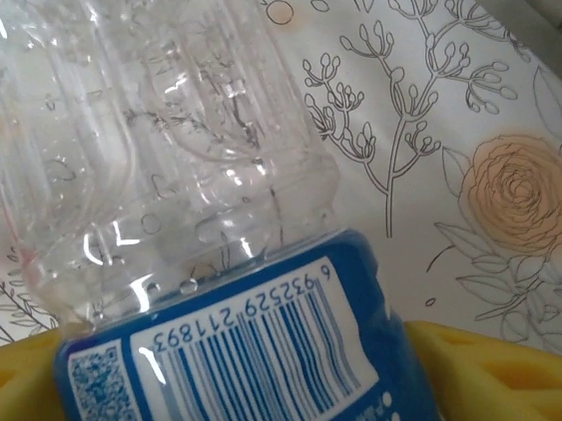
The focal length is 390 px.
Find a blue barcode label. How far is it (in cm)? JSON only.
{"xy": [270, 358], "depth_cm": 6.0}
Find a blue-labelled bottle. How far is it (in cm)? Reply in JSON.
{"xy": [166, 174], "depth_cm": 11.3}
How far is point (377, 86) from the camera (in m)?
0.126
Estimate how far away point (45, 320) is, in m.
0.109
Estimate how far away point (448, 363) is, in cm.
7.3
